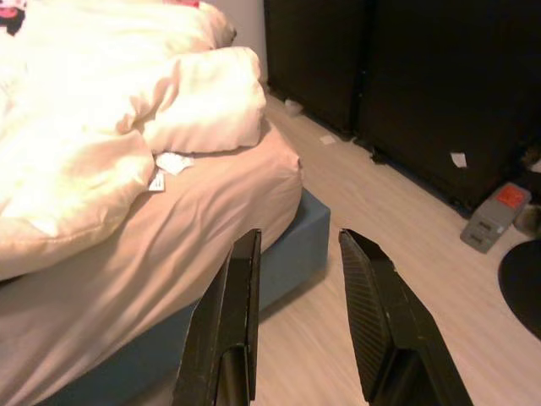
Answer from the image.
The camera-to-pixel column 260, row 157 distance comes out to 50.6 cm.
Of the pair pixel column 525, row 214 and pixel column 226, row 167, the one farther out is pixel column 525, row 214.
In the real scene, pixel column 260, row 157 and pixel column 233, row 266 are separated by 42.8 cm, point to point.
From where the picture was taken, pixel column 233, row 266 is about 8.5 cm away.
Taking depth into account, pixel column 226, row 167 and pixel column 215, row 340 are 42.7 cm apart.
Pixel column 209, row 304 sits 7.7 cm from the camera.
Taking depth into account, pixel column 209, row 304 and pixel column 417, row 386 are 4.5 cm apart.
